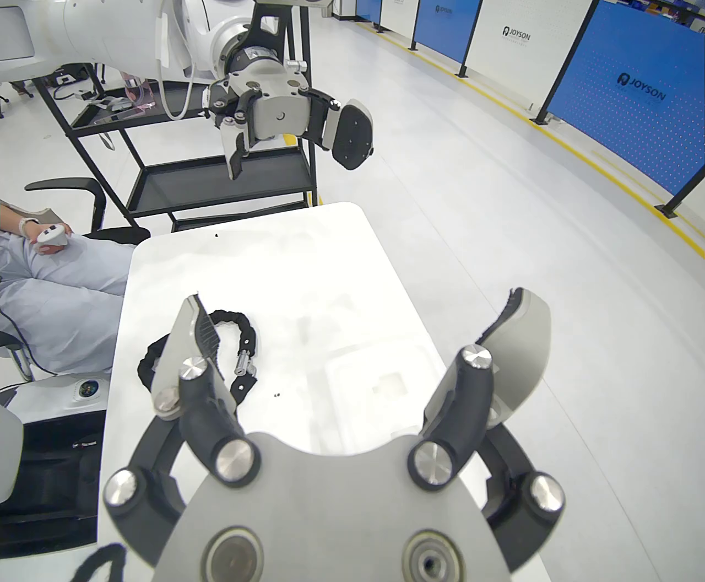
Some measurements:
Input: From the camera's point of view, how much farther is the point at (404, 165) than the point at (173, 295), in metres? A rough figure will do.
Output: about 1.3 m
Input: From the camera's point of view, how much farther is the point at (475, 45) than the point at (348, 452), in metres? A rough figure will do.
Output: about 2.2 m
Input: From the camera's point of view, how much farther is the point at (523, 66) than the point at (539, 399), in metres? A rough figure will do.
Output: about 1.2 m
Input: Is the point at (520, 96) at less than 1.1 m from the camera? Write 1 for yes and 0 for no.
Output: 0
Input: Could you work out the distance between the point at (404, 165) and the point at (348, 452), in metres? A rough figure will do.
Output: about 1.9 m
